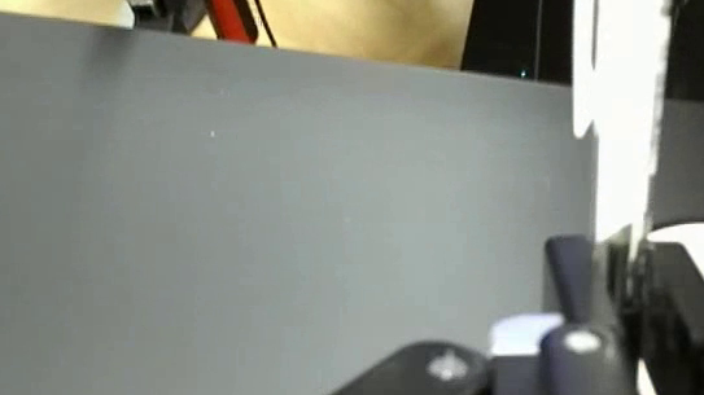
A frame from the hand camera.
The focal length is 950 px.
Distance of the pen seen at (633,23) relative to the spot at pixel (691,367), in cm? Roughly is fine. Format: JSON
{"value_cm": 5}
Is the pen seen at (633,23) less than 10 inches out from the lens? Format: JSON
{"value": true}
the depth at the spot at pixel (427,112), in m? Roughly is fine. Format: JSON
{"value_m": 0.44}
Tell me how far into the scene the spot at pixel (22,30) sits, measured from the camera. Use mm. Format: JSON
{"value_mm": 497}
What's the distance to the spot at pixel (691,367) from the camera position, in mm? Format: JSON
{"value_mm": 133}
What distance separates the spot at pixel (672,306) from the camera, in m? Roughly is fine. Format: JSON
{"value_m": 0.14}
